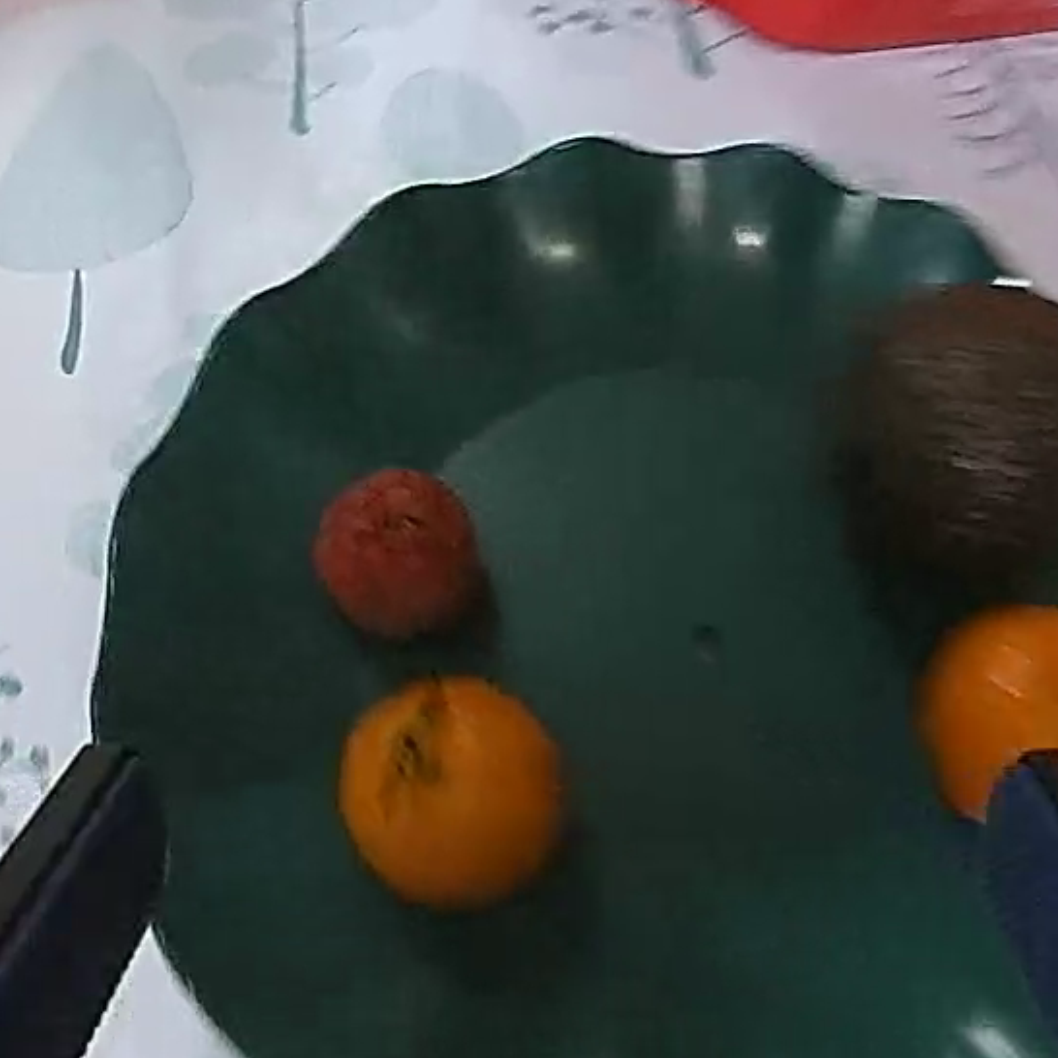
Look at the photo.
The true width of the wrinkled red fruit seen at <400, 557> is 3.1 cm.
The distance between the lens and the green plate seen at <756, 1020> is 20.9 cm.
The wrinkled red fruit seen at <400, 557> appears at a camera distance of 22.6 cm.
